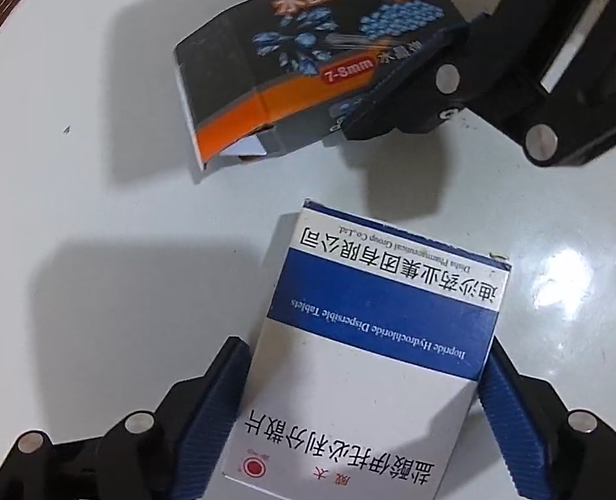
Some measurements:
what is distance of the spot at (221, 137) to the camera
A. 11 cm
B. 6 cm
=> A
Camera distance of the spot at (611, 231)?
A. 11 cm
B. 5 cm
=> A
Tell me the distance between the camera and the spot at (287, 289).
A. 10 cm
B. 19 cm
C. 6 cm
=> A
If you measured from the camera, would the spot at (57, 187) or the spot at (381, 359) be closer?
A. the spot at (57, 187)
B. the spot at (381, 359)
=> B
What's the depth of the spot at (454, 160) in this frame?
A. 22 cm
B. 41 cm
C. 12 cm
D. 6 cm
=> C
